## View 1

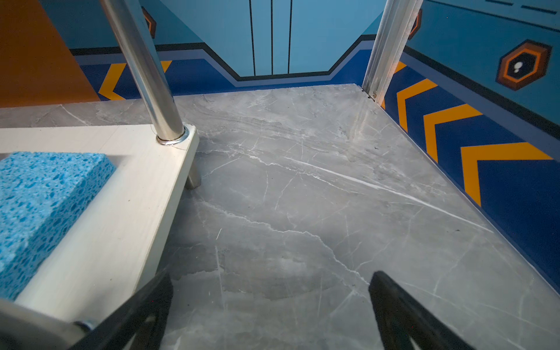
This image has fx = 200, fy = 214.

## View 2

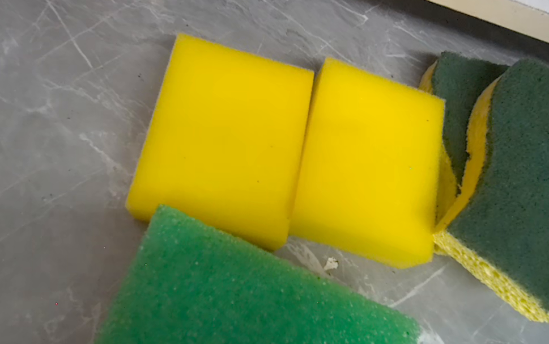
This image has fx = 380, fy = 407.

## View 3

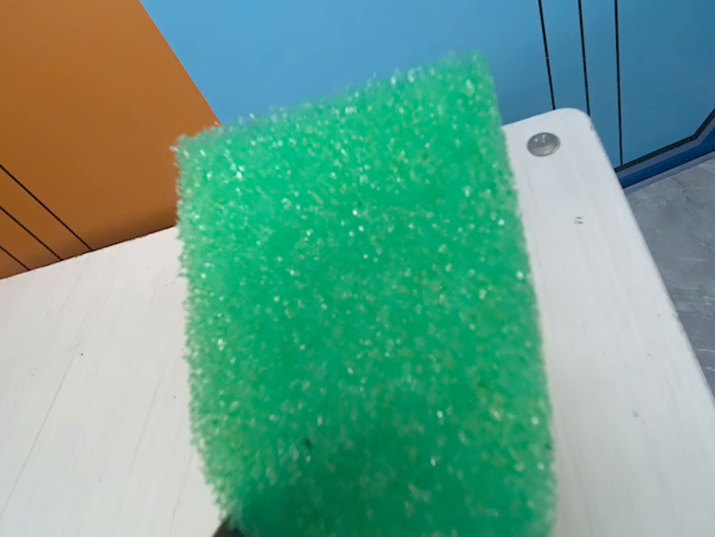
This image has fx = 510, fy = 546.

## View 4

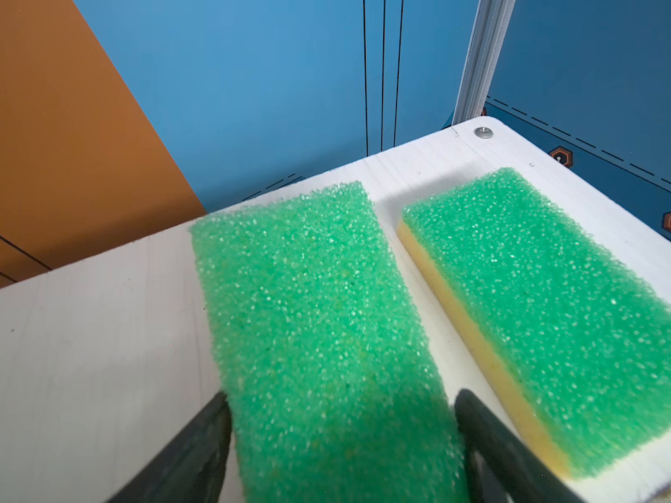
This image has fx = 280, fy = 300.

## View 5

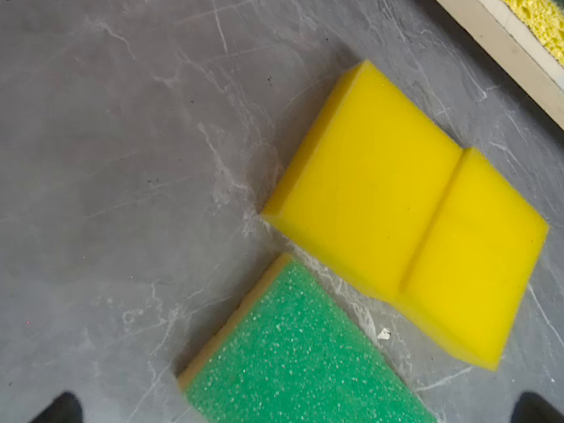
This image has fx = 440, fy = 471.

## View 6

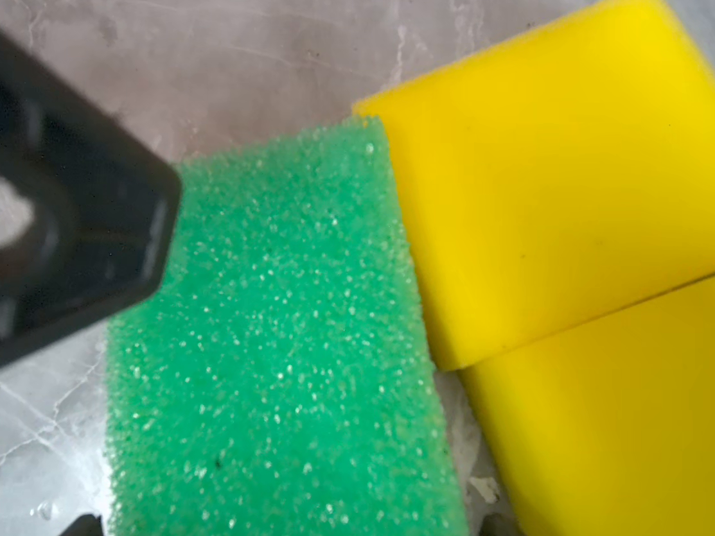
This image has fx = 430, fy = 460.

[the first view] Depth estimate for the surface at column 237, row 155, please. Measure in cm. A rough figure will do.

28 centimeters.

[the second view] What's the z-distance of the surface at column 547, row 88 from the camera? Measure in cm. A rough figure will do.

19 centimeters.

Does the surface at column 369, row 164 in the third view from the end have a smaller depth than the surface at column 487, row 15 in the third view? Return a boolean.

True

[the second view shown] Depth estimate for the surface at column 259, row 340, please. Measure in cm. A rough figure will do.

14 centimeters.

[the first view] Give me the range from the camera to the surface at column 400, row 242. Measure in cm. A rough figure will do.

19 centimeters.

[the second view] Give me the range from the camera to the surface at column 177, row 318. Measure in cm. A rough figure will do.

14 centimeters.

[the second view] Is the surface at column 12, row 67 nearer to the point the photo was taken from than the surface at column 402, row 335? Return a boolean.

False

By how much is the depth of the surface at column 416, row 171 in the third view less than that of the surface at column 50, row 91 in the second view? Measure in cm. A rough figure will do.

11 centimeters.

